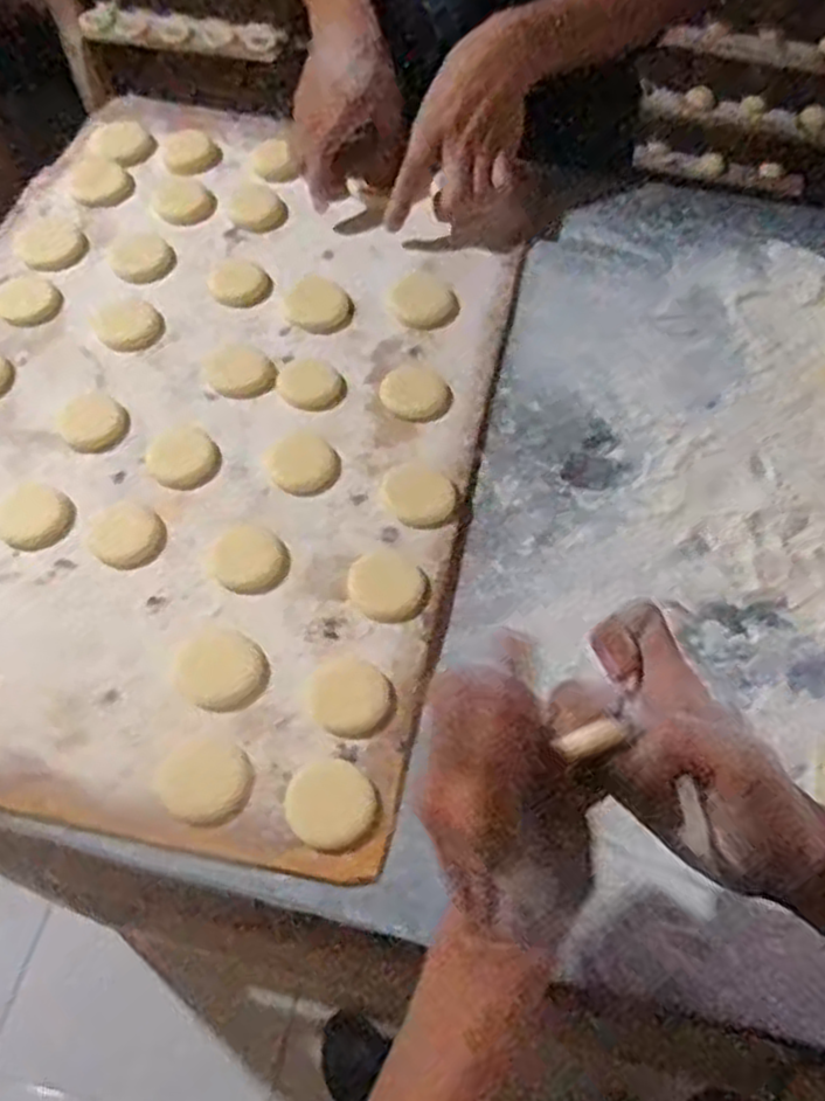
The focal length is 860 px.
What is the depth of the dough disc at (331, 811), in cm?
48.1
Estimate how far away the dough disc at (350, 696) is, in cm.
51.3
